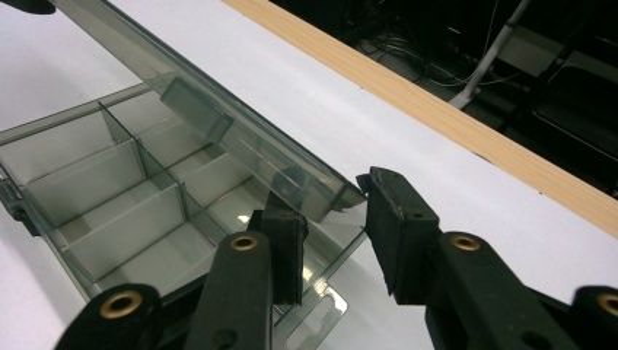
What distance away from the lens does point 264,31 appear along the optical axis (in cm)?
40.5

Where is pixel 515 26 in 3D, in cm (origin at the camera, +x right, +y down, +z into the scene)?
(84.5, -60.2, 128.3)

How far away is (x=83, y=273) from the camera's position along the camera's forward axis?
0.541 ft

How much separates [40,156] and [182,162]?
8.9 cm

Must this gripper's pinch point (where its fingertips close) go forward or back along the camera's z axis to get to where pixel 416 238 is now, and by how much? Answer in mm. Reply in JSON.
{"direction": "back", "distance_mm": 42}

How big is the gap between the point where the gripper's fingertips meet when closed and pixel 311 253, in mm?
115

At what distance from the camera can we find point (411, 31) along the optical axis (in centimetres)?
182.1

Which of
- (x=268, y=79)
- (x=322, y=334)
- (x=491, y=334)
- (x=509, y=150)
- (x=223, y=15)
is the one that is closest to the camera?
(x=491, y=334)

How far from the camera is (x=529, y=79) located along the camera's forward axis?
1599mm

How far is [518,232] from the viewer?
0.839 feet

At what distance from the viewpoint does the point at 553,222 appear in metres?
0.27

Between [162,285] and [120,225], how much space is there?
0.146ft

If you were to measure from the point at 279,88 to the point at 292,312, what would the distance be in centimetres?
24.1

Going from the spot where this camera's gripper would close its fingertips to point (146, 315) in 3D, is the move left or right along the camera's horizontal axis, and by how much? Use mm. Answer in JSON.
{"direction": "left", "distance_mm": 37}

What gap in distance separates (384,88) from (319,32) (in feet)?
0.48

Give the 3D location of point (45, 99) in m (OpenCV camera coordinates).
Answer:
(-0.224, -0.064, 0.268)

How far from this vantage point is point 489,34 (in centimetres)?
151.9

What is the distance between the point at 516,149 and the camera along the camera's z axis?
0.37 meters

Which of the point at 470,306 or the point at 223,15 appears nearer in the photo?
the point at 470,306

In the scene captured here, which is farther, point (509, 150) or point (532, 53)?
point (532, 53)

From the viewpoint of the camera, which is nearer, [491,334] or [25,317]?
[491,334]

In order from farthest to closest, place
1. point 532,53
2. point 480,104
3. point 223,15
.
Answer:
point 480,104
point 532,53
point 223,15

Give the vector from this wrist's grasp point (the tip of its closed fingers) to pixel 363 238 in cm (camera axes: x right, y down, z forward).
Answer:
(2.3, 3.1, 7.3)

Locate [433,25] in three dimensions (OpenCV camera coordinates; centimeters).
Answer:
(69.3, -82.3, 174.1)

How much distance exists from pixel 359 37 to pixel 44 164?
1.77 m

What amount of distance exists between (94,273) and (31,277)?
0.04 metres

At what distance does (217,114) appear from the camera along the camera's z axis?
94 mm
